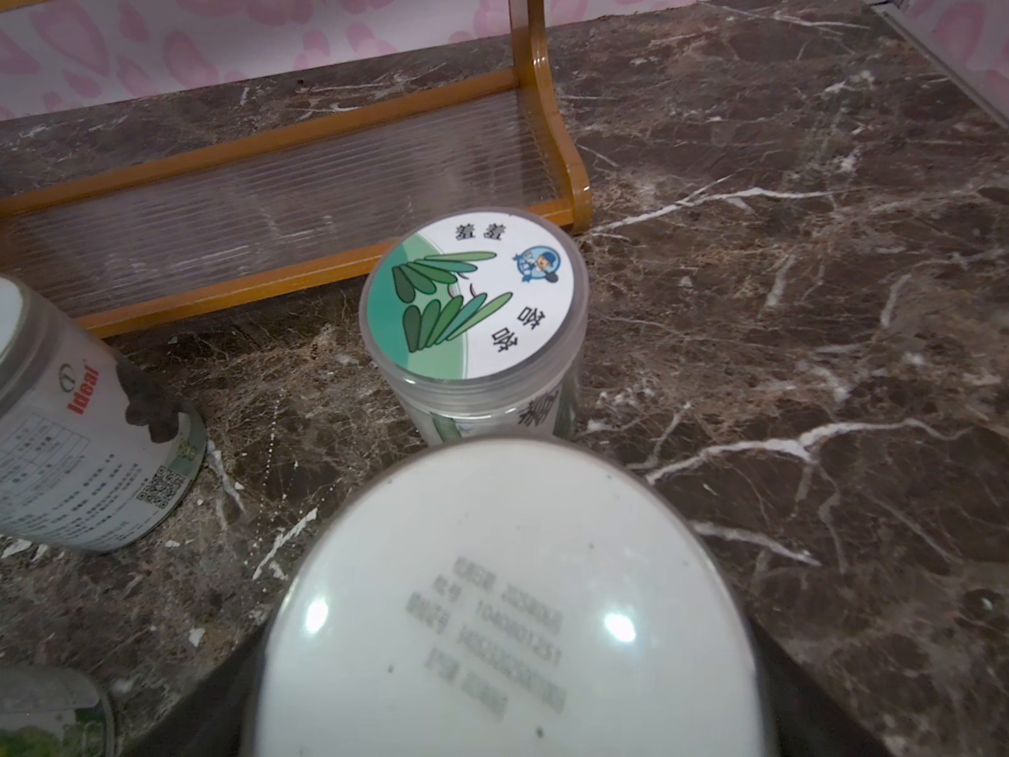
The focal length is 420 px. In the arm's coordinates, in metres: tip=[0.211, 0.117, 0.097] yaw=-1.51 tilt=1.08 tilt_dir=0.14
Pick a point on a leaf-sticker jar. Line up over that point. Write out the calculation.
Leaf-sticker jar: at (473, 311)
Spot straight below the gripper: (498, 621)
Error right in the image ≈ -0.009 m
Error up in the image ≈ 0.093 m
Image right, in the arm's axes = (cos(yaw), sin(yaw)) = (cos(-1.51), sin(-1.51)) = (0.061, -0.998)
Image up, in the arm's axes = (-sin(yaw), cos(yaw)) = (0.998, 0.061)
Move = error right · image right + error up · image up = -0.009 · (0.061, -0.998) + 0.093 · (0.998, 0.061) = (0.092, 0.015) m
Target = tip + move = (0.211, 0.117) + (0.092, 0.015) = (0.303, 0.132) m
Length of the move = √(0.092² + 0.015²) = 0.093 m
Lined up already (within 0.02 m)? 0.093 ≥ 0.02, so no
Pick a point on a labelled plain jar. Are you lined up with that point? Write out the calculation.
Labelled plain jar: at (48, 448)
Spot straight below the gripper: (498, 621)
Error right in the image ≈ -0.184 m
Error up in the image ≈ 0.062 m
Image right, in the arm's axes = (cos(yaw), sin(yaw)) = (cos(-1.51), sin(-1.51)) = (0.061, -0.998)
Image up, in the arm's axes = (-sin(yaw), cos(yaw)) = (0.998, 0.061)
Move = error right · image right + error up · image up = -0.184 · (0.061, -0.998) + 0.062 · (0.998, 0.061) = (0.051, 0.187) m
Target = tip + move = (0.211, 0.117) + (0.051, 0.187) = (0.262, 0.304) m
Length of the move = √(0.051² + 0.187²) = 0.194 m
Lined up (within 0.02 m)? 0.194 ≥ 0.02, so no
